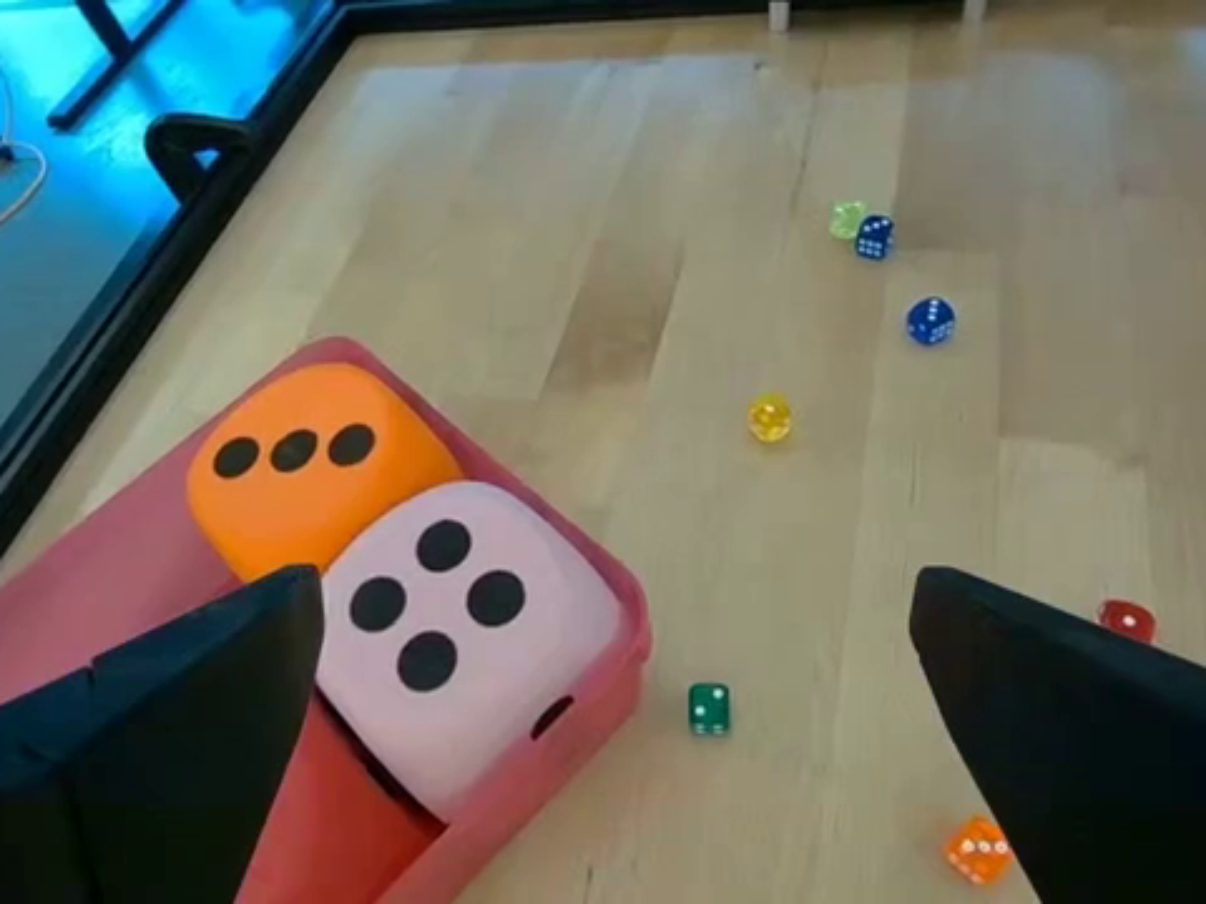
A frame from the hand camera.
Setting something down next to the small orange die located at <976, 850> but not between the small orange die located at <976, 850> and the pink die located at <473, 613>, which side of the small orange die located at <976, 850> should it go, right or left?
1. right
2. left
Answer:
1. right
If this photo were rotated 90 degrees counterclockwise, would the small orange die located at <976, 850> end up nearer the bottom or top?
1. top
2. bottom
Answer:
1. top
